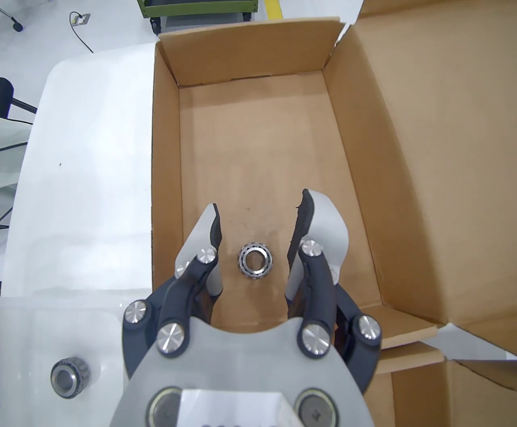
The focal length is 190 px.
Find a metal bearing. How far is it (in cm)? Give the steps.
Pixel: (254, 261)
Endpoints: (254, 242), (254, 279)
Span in pixels = 279 - 242 = 37 px
Actual span ≈ 3.5 cm
Distance = focal length * actual span / span in pixels = 190 * 3.5 / 37 = 18.0 cm
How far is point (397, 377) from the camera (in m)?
0.157
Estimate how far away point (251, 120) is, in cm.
24.0
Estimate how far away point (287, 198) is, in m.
0.215
